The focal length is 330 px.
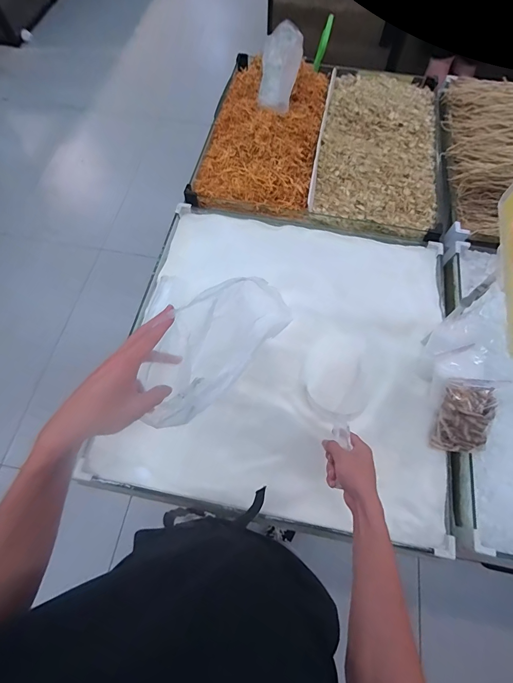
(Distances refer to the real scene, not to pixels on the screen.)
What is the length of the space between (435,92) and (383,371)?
1.158m

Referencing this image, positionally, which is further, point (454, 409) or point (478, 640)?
point (478, 640)

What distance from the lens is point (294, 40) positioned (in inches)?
40.86

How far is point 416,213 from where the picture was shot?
0.998 metres

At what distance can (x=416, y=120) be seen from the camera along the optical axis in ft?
3.580

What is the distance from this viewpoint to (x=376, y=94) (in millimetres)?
1152

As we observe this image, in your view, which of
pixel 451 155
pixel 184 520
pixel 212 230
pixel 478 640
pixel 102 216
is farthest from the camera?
pixel 102 216

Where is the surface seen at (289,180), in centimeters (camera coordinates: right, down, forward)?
(9.9, -48.1, 99.2)

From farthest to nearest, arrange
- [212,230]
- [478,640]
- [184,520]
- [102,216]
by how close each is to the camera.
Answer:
[102,216], [478,640], [212,230], [184,520]

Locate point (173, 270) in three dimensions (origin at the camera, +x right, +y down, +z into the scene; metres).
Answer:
(-0.217, -0.186, 0.876)

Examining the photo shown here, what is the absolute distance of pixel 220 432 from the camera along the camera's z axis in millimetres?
705

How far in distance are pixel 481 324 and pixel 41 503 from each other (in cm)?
77.5

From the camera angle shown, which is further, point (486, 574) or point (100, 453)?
point (486, 574)

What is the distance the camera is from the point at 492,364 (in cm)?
74.6

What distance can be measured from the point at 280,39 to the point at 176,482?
4.266 feet

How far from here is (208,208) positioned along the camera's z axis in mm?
1018

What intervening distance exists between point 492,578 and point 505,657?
247 millimetres

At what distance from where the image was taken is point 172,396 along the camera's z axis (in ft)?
1.390

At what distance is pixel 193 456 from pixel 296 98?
3.677ft

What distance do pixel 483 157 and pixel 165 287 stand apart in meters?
1.029

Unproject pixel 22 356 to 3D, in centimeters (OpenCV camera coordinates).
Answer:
(-121.5, 7.6, 173.0)

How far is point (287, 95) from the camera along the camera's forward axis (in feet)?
3.307

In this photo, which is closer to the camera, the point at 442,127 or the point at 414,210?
the point at 414,210
